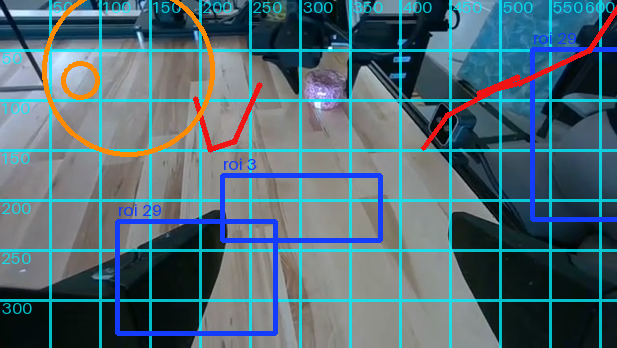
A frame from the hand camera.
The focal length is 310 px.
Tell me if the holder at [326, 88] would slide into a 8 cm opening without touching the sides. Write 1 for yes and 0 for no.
1
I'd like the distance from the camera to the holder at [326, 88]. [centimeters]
Around 44.2 cm.
